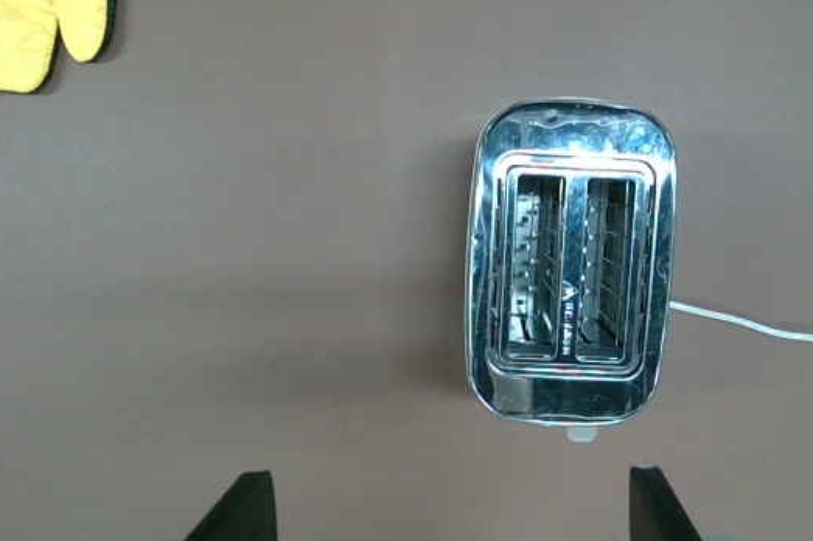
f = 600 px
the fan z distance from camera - not in view
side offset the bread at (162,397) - not visible
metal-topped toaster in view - 1
